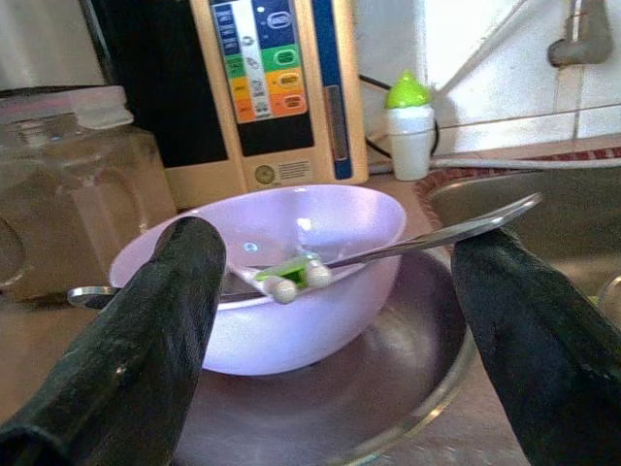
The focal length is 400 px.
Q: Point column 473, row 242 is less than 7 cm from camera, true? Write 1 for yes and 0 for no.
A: 0
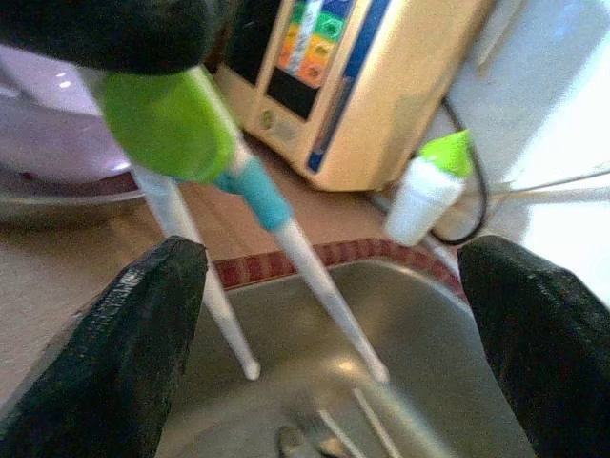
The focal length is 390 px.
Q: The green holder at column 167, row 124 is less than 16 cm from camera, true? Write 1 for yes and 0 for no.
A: 1
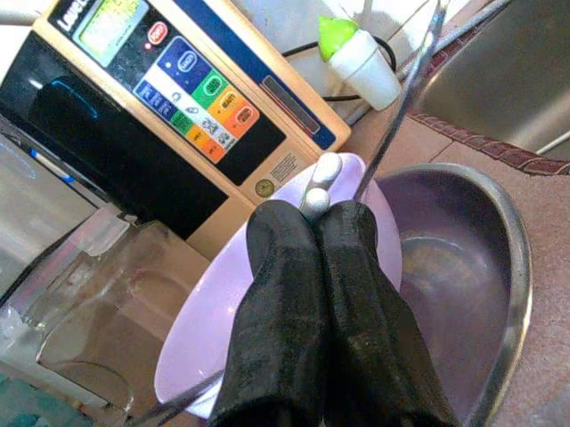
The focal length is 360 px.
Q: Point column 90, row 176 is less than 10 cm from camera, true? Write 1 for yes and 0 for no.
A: 0
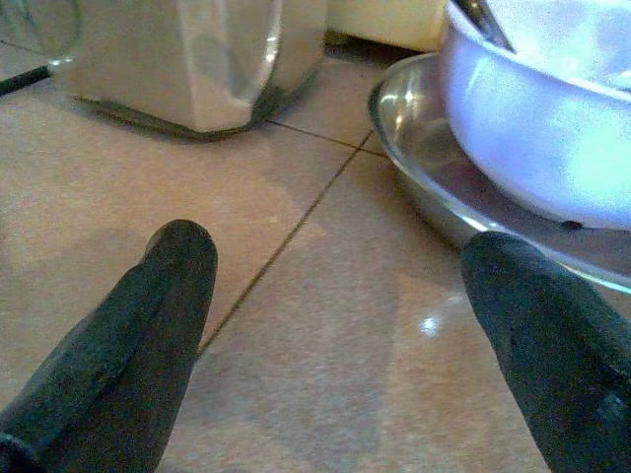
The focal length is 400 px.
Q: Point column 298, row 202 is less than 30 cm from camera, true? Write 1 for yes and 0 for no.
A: 1
